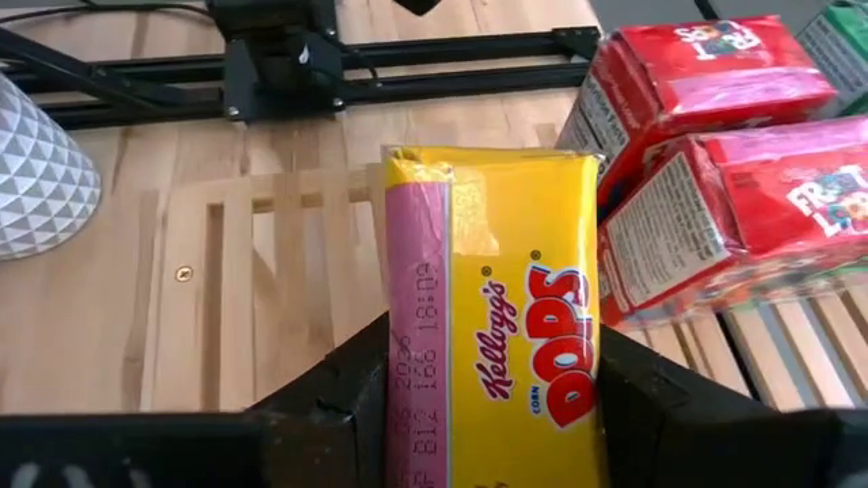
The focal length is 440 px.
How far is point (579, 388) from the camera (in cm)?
7.3
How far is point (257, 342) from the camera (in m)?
0.21
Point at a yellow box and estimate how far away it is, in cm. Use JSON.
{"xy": [495, 340], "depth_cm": 7.4}
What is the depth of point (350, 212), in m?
0.25
